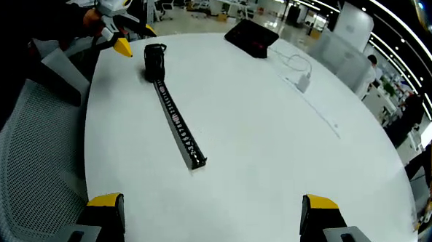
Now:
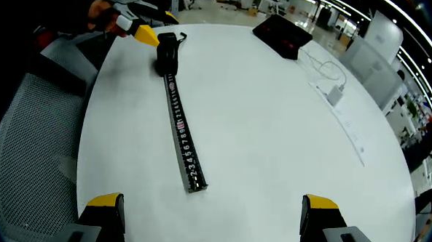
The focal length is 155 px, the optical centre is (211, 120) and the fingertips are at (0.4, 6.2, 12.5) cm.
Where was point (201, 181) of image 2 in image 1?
[200, 158]
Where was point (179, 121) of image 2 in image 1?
[174, 115]
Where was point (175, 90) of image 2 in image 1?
[165, 92]
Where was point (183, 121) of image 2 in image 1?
[177, 115]
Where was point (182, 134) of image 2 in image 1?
[179, 126]
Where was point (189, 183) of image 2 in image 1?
[192, 161]
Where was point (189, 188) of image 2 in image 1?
[192, 166]
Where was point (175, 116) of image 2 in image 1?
[169, 112]
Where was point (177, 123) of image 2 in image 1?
[172, 117]
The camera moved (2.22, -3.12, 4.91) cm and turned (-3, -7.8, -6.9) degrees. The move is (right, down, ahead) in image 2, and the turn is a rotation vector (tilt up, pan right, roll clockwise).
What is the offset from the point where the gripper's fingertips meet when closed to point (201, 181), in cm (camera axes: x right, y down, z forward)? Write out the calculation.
In image 1: (200, 158)
Lens distortion: too large to triangulate
Depth ≈ 17.9 cm
Right of the camera ≈ -1.3 cm
Down from the camera ≈ 7.5 cm
Offset = (right, down, depth) - fingertips = (-1.3, 7.5, 17.9) - (0.4, 6.2, 12.5) = (-1.7, 1.3, 5.4) cm
Between the fingers? no
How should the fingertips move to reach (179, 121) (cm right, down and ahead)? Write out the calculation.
In image 1: (174, 115)
Lens distortion: small
With the camera's turn undone = (174, 115) rotated by (3, 7.8, 6.9) degrees = (197, 104)
Shift in x = 197 - 179 = 18 px
Pixels from centre = 197 - 211 = -14 px
Depth = (focal length · move right - pixels from centre · move ahead) / shift = (155 · 2.22 - (-14) · 4.91) / 18 = (344.1 - (-68.74)) / 18 = 412.84 / 18 = 22.9 cm
Right of the camera ≈ -4.9 cm
Down from the camera ≈ 0.1 cm
Offset = (right, down, depth) - fingertips = (-4.9, 0.1, 22.9) - (0.4, 6.2, 12.5) = (-5.3, -6.1, 10.4) cm
Between the fingers? no
